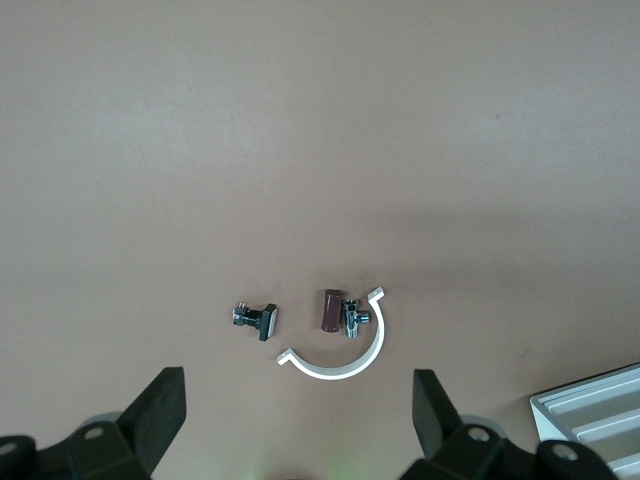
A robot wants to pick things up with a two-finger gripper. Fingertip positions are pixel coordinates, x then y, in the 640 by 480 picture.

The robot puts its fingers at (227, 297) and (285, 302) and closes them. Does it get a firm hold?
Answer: No

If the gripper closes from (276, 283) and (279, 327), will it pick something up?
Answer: No

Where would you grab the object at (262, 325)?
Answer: [[257, 339], [264, 299]]

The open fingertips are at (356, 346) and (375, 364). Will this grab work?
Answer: Yes

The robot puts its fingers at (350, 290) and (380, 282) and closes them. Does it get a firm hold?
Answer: No

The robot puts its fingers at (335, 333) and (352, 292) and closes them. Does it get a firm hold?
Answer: Yes

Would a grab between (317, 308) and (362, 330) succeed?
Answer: Yes

